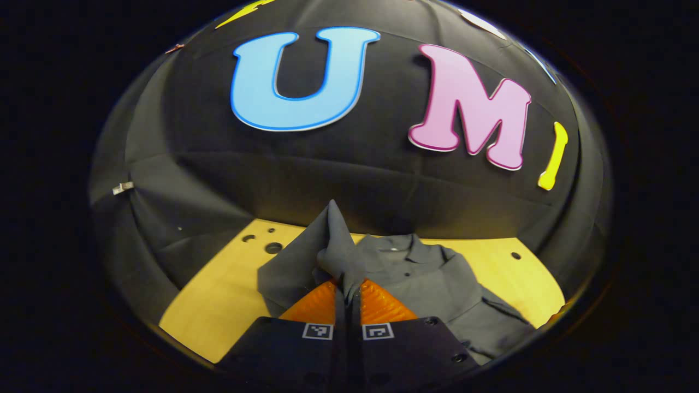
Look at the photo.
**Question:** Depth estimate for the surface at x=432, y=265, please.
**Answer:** 400 millimeters

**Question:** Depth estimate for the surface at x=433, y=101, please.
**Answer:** 267 millimeters

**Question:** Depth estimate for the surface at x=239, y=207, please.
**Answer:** 502 millimeters

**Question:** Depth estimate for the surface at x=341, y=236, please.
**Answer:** 145 millimeters

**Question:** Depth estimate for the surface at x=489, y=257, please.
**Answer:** 407 millimeters

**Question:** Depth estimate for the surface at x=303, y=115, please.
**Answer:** 305 millimeters

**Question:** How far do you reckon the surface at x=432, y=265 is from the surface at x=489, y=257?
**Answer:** 241 millimeters

